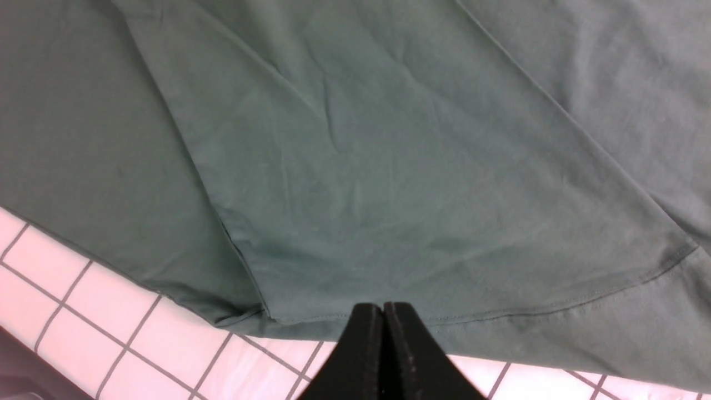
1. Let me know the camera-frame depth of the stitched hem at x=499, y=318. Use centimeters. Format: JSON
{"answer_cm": 28.3}
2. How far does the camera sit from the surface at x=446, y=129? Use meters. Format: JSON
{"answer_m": 0.301}
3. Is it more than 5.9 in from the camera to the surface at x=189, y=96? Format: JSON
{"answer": true}
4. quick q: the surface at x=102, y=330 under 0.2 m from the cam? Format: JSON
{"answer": false}
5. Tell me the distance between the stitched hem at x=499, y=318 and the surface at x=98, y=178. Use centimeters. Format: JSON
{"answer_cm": 25.1}
